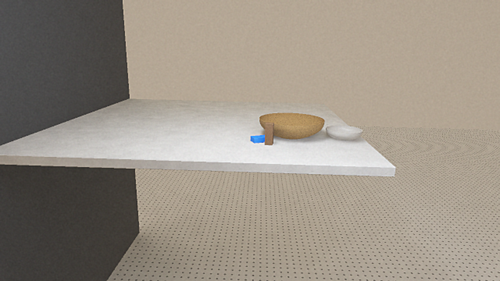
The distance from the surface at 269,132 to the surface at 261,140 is 5 cm.
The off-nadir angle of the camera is 75°.
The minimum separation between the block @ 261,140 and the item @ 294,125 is 2 cm.
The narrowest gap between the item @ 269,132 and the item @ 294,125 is 2 cm.
